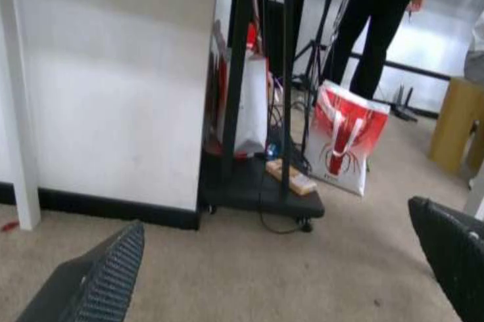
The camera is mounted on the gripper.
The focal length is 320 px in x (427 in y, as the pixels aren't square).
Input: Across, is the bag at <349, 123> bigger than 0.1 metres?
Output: Yes.
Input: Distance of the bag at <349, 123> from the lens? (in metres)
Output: 1.29 metres.
